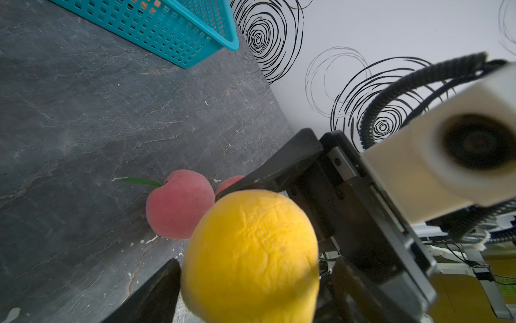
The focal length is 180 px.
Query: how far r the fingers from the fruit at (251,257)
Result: 25 millimetres
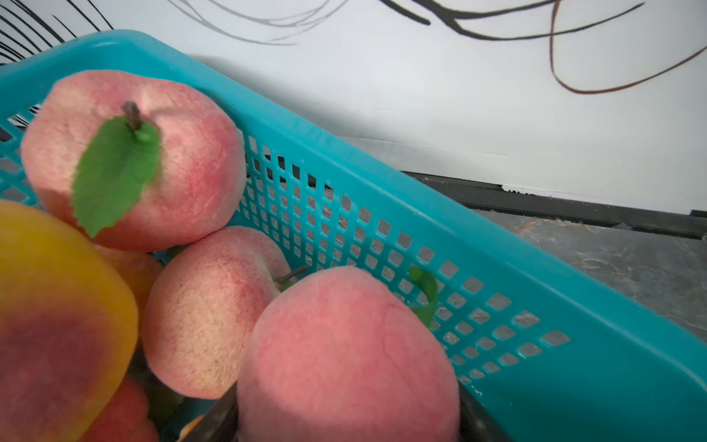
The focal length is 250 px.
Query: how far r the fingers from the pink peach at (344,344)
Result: 36 millimetres
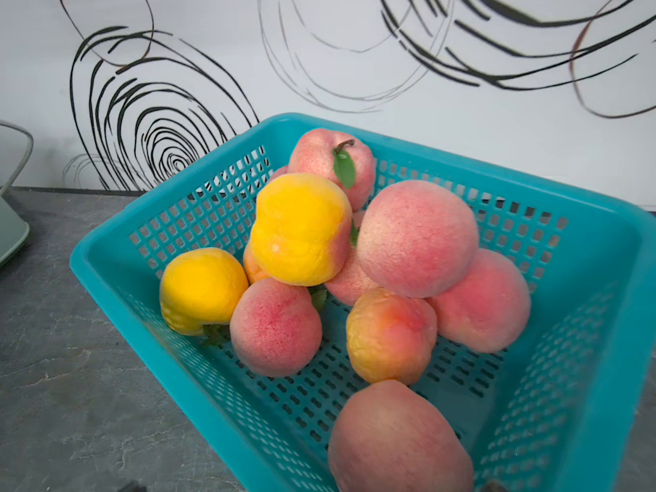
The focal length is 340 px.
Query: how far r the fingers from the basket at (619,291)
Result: 199 millimetres
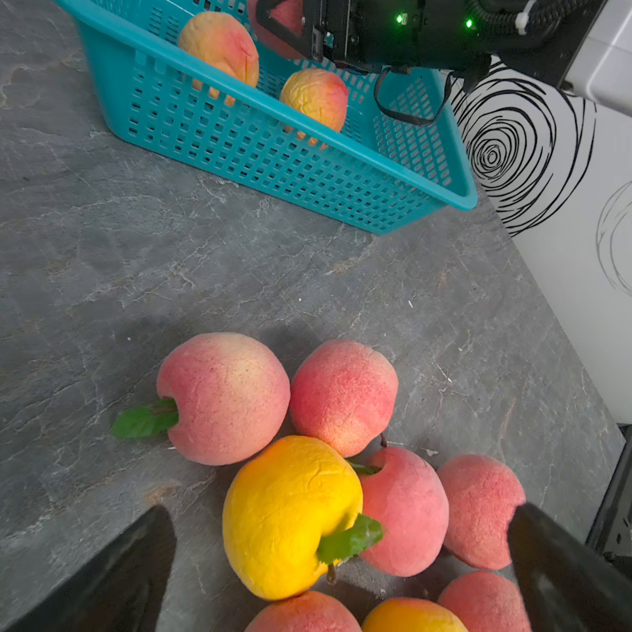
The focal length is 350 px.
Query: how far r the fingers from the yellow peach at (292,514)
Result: 96 millimetres
